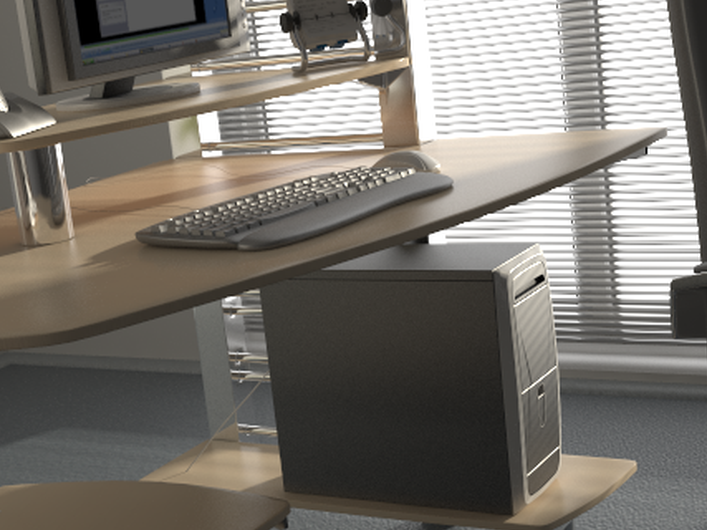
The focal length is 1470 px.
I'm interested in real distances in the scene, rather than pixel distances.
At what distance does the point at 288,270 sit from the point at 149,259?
0.77 ft

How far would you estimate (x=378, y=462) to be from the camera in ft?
8.48

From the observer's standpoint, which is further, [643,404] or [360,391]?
[643,404]

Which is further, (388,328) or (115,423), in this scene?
(115,423)

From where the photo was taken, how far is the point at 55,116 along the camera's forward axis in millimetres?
2327

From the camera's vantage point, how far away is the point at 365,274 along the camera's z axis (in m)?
2.51

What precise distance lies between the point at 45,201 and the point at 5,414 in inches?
75.6

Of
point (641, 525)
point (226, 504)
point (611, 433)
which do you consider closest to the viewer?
point (226, 504)

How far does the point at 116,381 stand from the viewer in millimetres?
4081

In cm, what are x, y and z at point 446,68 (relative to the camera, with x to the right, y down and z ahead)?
(23, -49, 376)

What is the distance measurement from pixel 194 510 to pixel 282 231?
1.86 ft

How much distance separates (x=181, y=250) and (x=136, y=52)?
552mm

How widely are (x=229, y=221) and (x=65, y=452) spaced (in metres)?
1.70

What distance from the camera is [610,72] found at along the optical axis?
3569 millimetres

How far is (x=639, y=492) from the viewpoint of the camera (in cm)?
291

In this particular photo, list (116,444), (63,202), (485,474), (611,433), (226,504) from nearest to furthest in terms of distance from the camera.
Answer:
(63,202)
(226,504)
(485,474)
(611,433)
(116,444)

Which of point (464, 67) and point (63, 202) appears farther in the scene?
point (464, 67)

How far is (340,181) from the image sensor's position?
7.18ft

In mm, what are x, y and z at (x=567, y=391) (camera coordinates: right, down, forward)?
(503, 303, 3569)

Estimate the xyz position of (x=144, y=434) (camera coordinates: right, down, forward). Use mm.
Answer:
(-512, 418, 3576)

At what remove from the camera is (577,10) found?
3.44m

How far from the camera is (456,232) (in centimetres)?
385

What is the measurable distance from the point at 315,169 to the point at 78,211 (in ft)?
1.36
